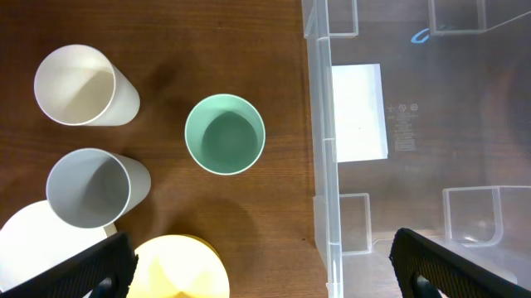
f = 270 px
Suppose someone exchanges the positions of the green cup at pixel (224, 128) and the white cup at pixel (85, 93); where would the green cup at pixel (224, 128) sit relative to the white cup at pixel (85, 93) in the photo, right or left?
left
Would sliding the green cup at pixel (224, 128) a little leftward in the image bring it nearer to the white cup at pixel (85, 93)?
yes
